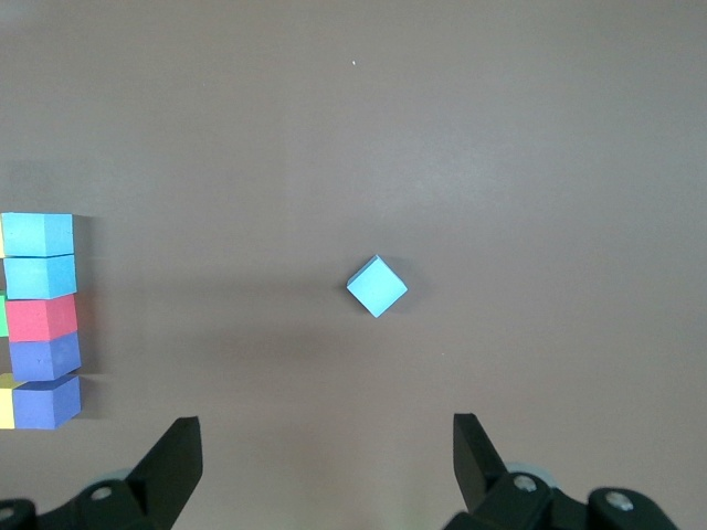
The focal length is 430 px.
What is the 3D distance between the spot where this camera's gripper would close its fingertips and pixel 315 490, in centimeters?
61.8

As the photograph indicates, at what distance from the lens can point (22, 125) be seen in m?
0.632

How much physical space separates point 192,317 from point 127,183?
22.4 cm

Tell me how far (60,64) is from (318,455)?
710mm

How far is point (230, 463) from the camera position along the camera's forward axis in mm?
694

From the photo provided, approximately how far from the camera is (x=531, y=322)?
0.649 m

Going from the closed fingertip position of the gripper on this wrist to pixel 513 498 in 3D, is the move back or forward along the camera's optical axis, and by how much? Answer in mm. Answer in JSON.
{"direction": "back", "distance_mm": 64}

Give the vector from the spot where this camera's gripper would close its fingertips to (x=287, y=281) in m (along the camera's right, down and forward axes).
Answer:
(-0.093, -0.038, 0.488)

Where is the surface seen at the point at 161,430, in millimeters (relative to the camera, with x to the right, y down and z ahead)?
(-316, 266, 689)

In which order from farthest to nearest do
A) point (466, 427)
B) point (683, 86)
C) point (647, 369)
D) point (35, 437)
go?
point (35, 437) → point (647, 369) → point (683, 86) → point (466, 427)

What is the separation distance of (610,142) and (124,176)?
2.351ft

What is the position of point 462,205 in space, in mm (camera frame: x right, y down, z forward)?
(156, -90, 629)

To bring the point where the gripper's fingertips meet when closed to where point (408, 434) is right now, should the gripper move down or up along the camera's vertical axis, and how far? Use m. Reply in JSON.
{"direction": "down", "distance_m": 0.207}

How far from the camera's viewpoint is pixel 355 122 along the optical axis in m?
0.618

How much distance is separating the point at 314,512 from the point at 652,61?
85.5cm

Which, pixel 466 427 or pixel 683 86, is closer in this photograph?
pixel 466 427

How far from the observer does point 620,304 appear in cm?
64.1

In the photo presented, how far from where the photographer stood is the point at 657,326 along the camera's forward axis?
644mm

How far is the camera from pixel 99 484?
107 mm

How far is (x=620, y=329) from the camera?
2.120ft

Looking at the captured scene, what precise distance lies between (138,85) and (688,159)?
2.643 feet

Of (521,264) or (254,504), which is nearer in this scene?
(521,264)

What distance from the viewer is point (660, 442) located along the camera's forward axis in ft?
2.192

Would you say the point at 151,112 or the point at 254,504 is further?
the point at 254,504

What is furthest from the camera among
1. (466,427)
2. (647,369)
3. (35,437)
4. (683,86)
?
(35,437)

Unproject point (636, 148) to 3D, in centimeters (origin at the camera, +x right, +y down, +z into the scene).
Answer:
(40.5, -17.1, 61.1)

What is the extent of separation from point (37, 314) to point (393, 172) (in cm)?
55.2
